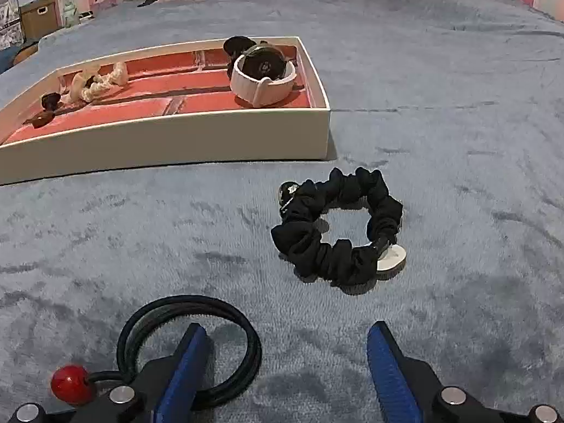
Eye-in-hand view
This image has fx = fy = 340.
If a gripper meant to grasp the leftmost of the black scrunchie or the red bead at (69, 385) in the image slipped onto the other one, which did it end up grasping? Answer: the black scrunchie
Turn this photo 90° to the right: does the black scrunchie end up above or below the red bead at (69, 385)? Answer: below
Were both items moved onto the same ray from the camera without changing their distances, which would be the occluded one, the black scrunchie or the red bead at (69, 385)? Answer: the black scrunchie
